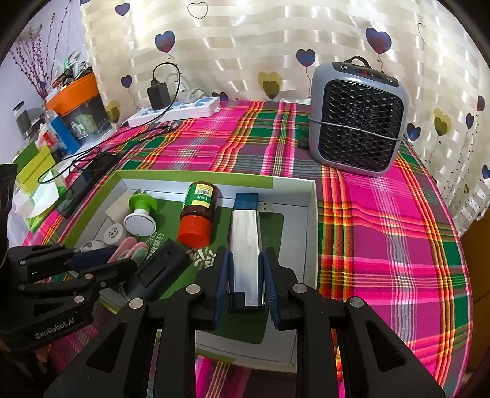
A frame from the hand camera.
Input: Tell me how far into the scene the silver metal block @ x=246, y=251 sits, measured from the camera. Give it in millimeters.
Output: 119
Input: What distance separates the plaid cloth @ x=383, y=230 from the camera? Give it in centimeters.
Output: 15.2
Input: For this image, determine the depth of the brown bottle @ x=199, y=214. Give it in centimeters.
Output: 15.0
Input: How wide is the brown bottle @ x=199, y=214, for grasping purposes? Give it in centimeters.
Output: 2.9
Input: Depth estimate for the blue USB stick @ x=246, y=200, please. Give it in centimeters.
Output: 17.1
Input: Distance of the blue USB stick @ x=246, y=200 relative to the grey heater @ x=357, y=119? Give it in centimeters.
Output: 14.6
